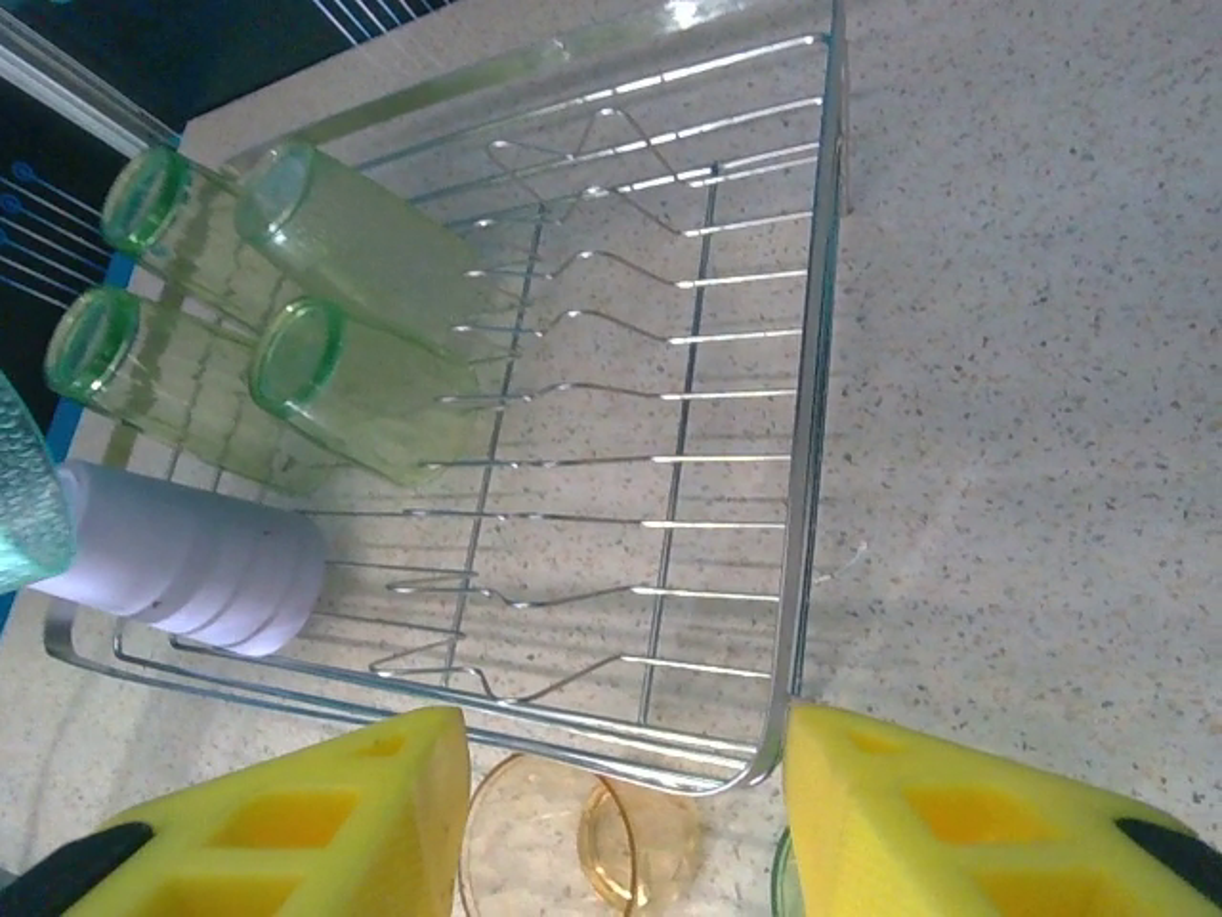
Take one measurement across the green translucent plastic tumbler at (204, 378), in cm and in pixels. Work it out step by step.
True size ~ 6.9 cm
Endpoints: (174, 445), (226, 330)
Apparent size = sqrt((226 - 174)**2 + (445 - 330)**2) = 126 px
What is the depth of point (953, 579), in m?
0.293
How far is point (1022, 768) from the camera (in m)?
0.072
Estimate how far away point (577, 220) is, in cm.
45.9
